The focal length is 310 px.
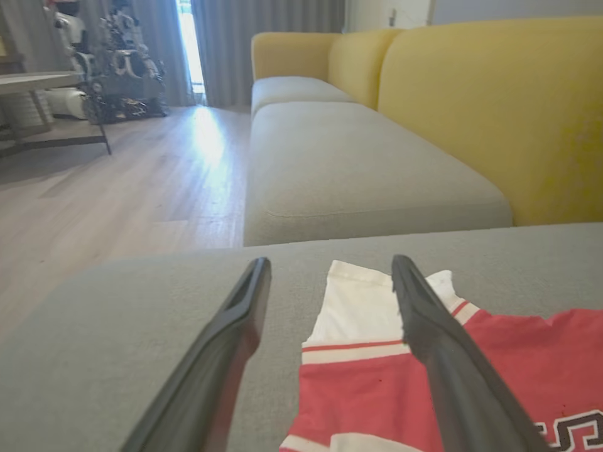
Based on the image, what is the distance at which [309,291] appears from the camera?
322mm

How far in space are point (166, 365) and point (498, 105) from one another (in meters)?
0.83

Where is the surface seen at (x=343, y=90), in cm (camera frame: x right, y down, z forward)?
(28.7, -91.0, 207.3)

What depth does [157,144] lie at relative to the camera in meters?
2.17

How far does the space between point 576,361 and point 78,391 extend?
39.7 centimetres

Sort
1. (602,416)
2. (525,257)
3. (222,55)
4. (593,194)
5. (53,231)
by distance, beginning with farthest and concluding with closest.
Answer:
(222,55), (53,231), (593,194), (525,257), (602,416)

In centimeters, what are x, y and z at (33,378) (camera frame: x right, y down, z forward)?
(-22.2, 12.7, 25.8)

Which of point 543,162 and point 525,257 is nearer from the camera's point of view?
point 525,257

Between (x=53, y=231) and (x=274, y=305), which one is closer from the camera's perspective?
(x=274, y=305)

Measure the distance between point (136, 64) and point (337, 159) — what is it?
113.99 inches

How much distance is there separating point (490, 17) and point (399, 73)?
0.40 m

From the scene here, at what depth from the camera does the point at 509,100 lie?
663mm

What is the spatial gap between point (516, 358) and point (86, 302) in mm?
420

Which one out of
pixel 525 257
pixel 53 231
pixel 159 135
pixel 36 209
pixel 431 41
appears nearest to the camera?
pixel 525 257

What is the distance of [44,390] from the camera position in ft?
0.81

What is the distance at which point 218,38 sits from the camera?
319.4cm

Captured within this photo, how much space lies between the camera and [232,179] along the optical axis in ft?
5.34

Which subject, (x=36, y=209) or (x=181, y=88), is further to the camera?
(x=181, y=88)

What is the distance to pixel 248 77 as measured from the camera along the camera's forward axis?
3390 mm

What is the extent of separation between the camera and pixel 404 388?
0.21 meters

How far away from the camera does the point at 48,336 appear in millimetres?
302

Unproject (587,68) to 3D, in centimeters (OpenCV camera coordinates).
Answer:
(50.4, -28.1, 49.1)

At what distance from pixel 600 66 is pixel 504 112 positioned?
0.21m
